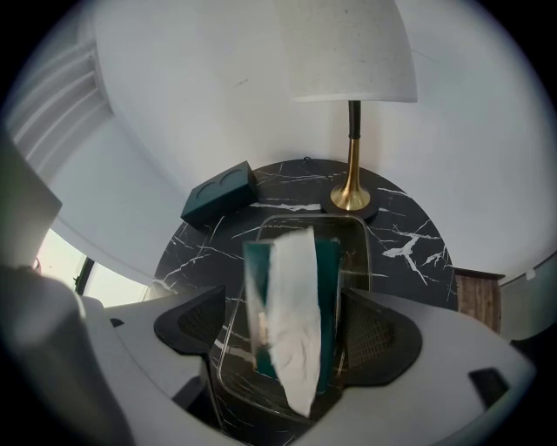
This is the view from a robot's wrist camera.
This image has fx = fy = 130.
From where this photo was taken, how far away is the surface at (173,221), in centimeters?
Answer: 119.5
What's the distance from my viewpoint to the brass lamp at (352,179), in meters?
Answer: 0.232
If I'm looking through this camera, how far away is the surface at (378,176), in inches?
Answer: 11.1
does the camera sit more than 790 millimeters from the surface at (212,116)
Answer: no
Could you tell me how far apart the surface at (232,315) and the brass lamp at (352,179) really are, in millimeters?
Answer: 348
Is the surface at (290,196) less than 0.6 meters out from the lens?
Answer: yes
